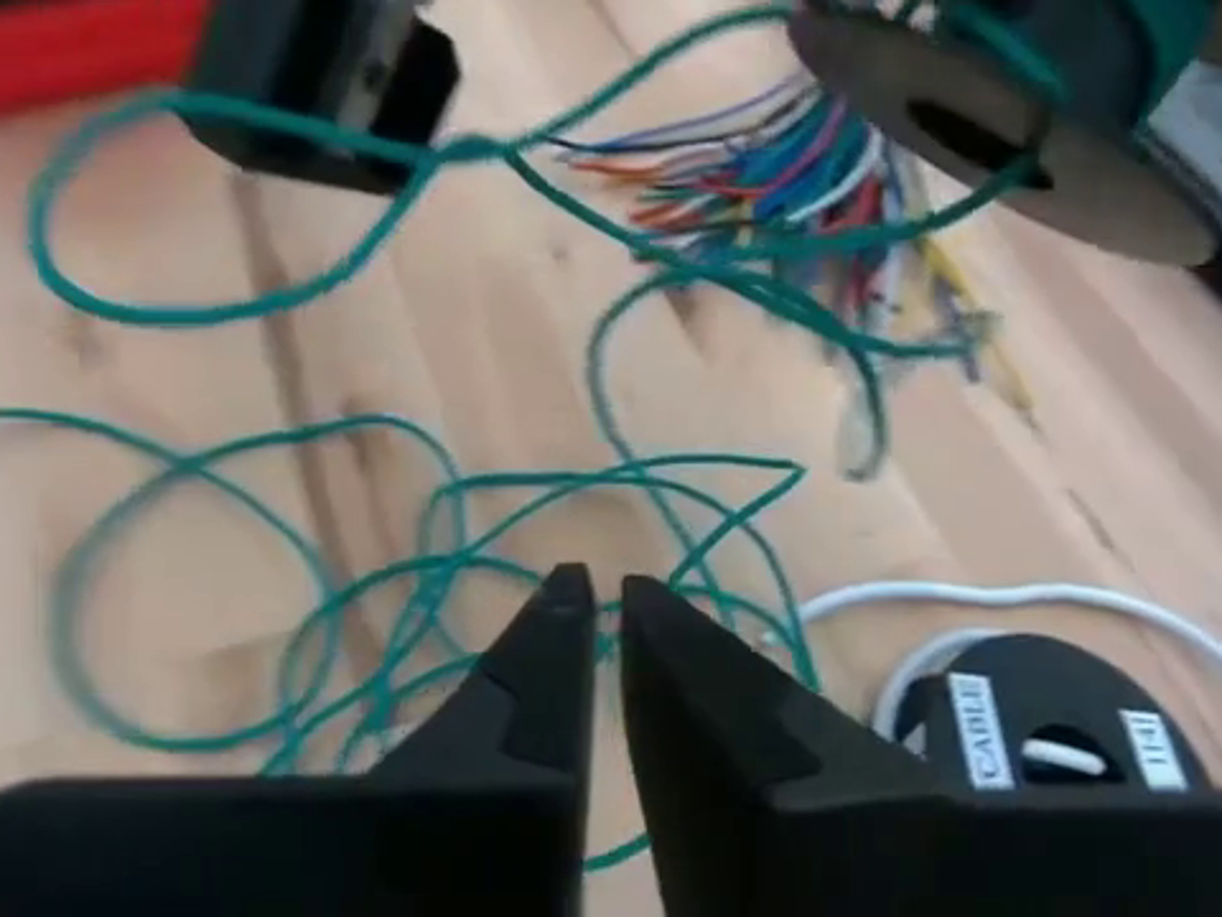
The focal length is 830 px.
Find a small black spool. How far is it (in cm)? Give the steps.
Location: (1027, 689)
Edges: (897, 713), (1167, 713)
Size in pixels = 1167 - 897 = 270 px
Physical size ≈ 6.0 cm
Distance = focal length * physical size / size in pixels = 830 * 6.0 / 270 = 18.4 cm
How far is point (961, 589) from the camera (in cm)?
23.3
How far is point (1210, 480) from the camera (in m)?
0.274
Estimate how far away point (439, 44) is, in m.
0.163
